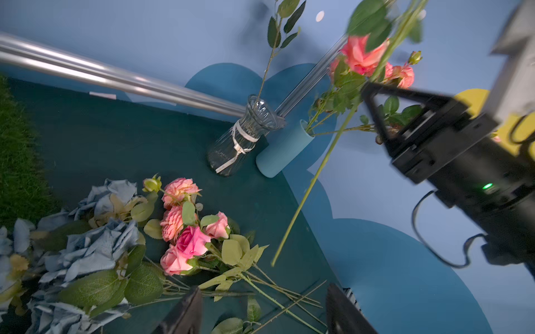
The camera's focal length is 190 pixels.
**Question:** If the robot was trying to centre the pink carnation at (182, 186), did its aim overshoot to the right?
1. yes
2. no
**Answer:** 1

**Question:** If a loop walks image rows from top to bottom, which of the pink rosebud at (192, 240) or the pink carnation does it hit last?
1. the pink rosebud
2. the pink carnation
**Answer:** 1

